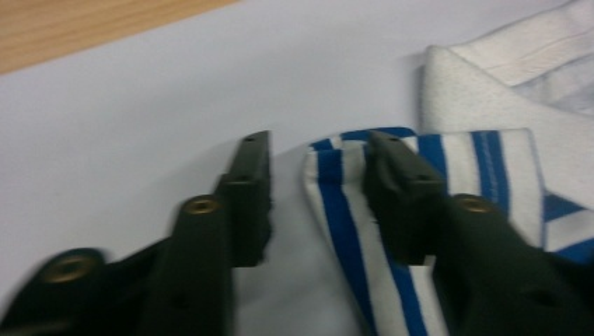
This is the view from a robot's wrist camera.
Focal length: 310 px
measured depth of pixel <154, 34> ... 12.4 cm.
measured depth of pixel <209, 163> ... 11.1 cm.
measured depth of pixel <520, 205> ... 9.9 cm.
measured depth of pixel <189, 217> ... 6.9 cm.
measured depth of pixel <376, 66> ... 13.3 cm.
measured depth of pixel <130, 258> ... 6.2 cm.
